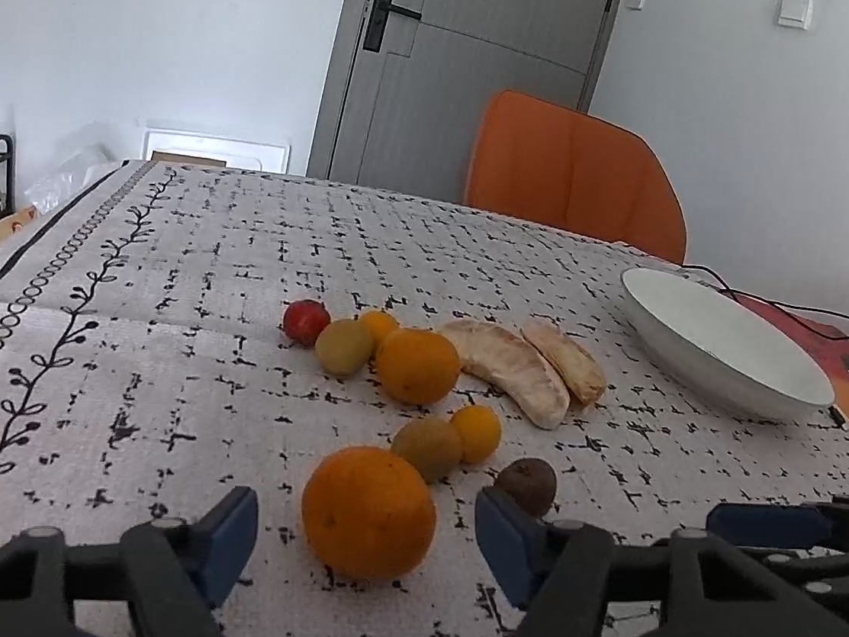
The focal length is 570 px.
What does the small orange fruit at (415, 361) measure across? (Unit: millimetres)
Approximately 39 millimetres.

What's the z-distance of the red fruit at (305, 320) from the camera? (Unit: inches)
Approximately 11.0 inches.

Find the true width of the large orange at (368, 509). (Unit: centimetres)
Approximately 4.0 centimetres.

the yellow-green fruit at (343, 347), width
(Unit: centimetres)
Approximately 2.7 centimetres.

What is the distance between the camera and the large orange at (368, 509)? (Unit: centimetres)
Approximately 16.0 centimetres.

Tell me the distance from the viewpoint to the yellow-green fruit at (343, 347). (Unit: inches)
Approximately 10.5 inches.

